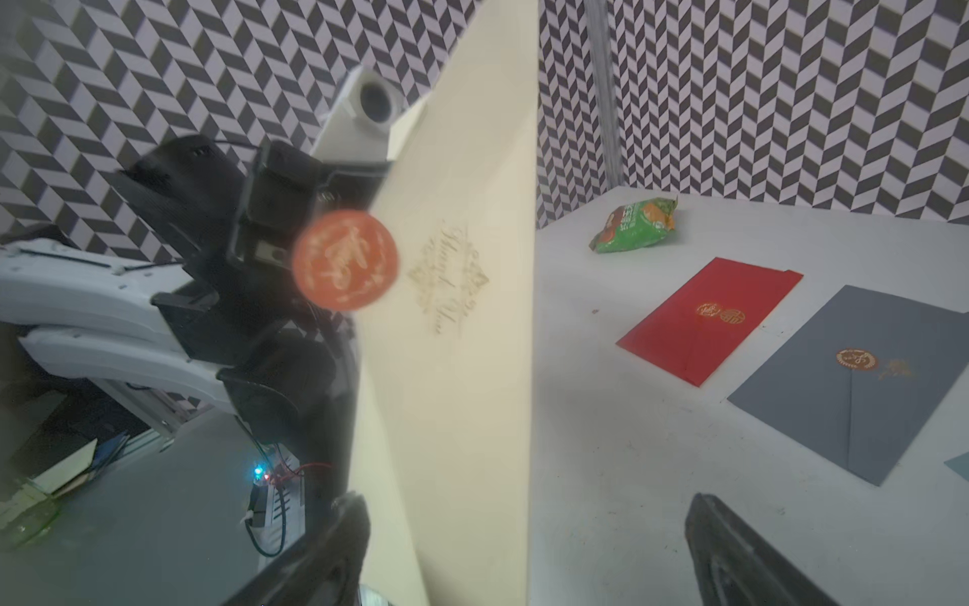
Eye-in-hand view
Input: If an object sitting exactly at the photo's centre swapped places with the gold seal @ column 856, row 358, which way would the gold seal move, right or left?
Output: left
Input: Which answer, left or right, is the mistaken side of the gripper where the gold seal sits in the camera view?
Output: left
